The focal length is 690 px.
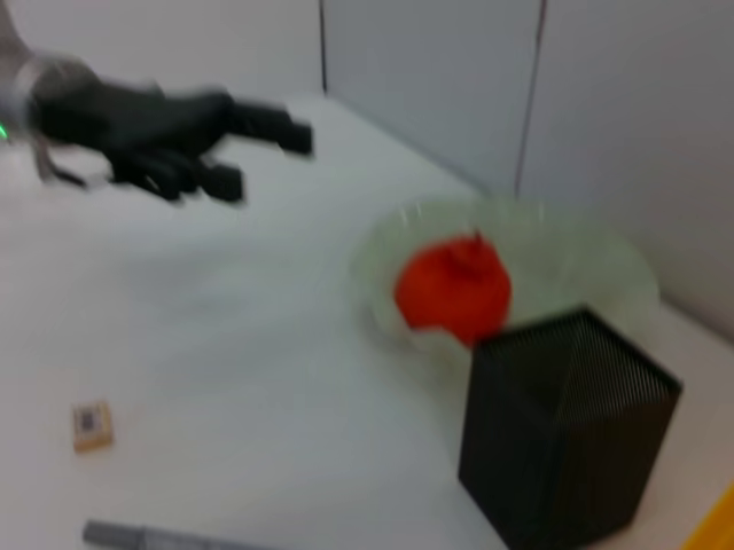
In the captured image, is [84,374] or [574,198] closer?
[84,374]

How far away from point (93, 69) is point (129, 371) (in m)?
0.49

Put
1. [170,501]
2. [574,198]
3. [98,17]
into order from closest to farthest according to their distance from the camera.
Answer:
1. [170,501]
2. [574,198]
3. [98,17]

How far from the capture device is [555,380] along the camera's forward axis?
401 mm

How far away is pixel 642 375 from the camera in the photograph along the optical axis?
349 mm

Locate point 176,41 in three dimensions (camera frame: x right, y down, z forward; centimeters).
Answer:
(-24.3, -28.9, 85.7)

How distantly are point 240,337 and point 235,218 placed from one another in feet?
0.61

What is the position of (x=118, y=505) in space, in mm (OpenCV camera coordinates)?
(-146, 130, 398)

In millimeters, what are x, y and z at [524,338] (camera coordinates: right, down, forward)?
(79, 32, 368)

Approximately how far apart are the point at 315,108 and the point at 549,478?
694 mm

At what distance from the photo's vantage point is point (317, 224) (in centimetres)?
66.9

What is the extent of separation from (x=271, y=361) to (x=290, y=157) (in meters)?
0.35

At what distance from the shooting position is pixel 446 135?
30.00 inches

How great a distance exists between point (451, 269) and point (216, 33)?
542 mm

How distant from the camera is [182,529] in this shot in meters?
0.39

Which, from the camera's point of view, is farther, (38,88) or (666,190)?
(666,190)

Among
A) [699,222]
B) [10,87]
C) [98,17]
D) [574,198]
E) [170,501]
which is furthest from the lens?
[98,17]

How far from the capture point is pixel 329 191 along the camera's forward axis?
0.72 metres

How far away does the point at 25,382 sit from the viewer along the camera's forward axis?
0.48 m

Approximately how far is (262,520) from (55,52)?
2.112ft

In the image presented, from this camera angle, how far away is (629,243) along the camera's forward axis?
53.0 cm

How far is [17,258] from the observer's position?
2.003 ft

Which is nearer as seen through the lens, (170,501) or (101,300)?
(170,501)
